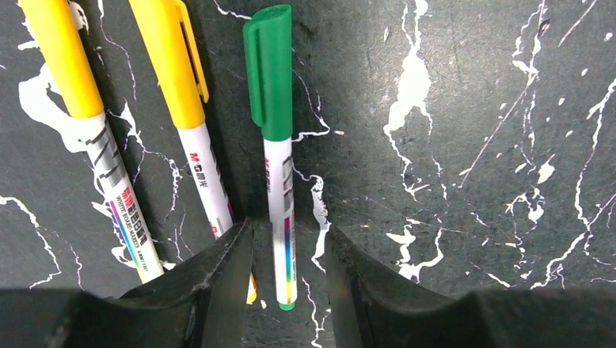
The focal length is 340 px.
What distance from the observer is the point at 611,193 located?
0.476 ft

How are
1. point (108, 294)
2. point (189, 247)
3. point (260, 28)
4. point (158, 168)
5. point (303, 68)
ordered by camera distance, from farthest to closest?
1. point (108, 294)
2. point (189, 247)
3. point (158, 168)
4. point (303, 68)
5. point (260, 28)

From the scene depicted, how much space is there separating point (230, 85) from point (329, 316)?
142 millimetres

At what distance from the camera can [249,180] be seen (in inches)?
5.50

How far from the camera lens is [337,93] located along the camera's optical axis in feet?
0.392

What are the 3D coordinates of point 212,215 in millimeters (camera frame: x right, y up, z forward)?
(-39, -17, 137)

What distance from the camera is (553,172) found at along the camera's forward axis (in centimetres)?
13.9

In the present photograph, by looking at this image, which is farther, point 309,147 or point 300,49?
point 309,147

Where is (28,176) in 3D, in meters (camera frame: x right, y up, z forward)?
(-0.118, -0.001, 0.137)

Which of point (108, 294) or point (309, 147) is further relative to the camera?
point (108, 294)

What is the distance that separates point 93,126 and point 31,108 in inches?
1.13

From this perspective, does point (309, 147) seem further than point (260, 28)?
Yes

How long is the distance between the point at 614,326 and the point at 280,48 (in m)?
0.089

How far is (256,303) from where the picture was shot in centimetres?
18.7

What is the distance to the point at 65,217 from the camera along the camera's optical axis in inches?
5.90

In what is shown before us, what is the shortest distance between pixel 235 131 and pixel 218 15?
0.040 m

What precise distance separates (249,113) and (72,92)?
0.058m

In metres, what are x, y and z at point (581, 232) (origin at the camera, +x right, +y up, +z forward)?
(0.123, -0.027, 0.158)

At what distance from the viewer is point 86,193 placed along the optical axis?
14.2 cm

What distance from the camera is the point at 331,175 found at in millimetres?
139

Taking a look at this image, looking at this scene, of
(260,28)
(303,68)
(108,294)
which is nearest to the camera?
(260,28)

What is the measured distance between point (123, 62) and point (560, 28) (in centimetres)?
13.9

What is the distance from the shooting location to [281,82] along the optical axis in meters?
0.103
